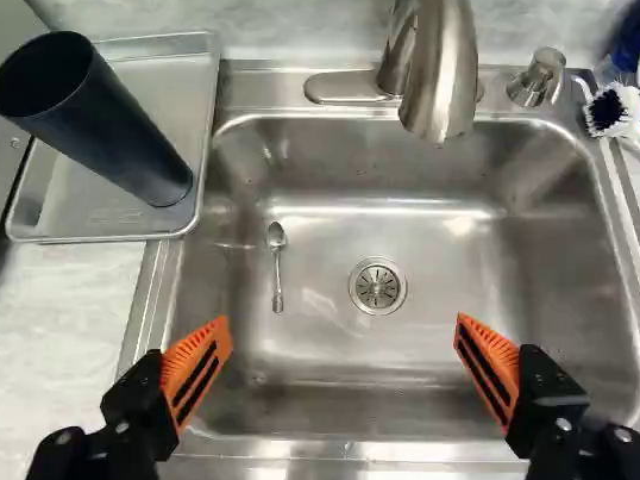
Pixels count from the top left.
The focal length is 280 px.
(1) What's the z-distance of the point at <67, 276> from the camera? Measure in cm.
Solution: Its depth is about 36.2 cm.
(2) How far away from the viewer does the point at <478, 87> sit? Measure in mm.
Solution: 417 mm.
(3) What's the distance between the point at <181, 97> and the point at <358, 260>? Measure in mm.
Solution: They're about 389 mm apart.
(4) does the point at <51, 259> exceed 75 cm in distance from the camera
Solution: nope
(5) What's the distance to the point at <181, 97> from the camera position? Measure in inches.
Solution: Roughly 17.5 in from the viewpoint.
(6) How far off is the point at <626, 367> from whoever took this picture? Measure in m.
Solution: The point at <626, 367> sits about 0.294 m away.
